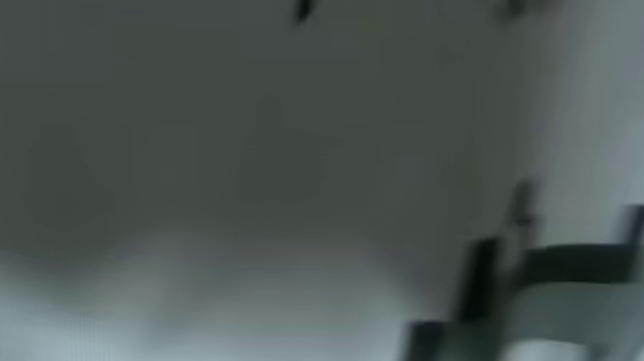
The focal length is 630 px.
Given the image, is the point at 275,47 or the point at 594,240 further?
the point at 594,240

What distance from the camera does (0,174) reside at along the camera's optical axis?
9.8 cm

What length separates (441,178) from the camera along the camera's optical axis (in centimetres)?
12.1

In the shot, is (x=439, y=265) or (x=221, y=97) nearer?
(x=221, y=97)

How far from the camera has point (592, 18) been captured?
4.66 inches

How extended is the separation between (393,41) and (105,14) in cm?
4.7

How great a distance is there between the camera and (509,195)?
12.7cm

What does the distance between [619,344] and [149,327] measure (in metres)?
0.10

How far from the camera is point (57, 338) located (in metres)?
0.11

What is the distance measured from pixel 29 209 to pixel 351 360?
0.07 metres

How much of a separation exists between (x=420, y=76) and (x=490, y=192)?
0.03m

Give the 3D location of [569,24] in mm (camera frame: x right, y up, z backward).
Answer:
(42, 27, -117)

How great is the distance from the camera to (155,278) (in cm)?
11.3

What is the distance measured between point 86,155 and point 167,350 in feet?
0.14

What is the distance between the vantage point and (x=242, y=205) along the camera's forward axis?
11.2cm

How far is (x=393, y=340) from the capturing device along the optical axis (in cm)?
13.2

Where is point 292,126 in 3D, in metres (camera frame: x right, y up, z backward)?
(-0.005, 0.009, -0.110)

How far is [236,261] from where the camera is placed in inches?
4.57

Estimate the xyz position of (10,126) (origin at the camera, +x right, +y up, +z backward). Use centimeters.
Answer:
(-5.0, 0.9, -9.6)

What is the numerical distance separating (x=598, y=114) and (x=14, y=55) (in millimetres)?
104
